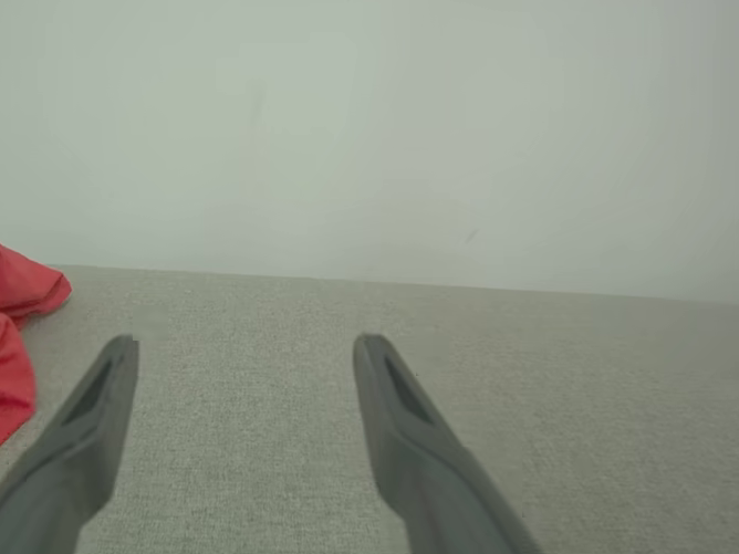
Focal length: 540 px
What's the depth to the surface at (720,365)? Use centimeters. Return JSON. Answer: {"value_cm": 42.8}
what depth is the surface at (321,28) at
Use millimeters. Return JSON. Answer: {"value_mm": 545}
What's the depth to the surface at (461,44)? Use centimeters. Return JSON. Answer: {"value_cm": 58.2}
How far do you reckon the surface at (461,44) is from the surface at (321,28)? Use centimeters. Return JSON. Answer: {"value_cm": 14.2}
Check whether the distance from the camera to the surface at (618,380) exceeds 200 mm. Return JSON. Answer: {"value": true}
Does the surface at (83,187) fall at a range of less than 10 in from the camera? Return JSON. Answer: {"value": false}
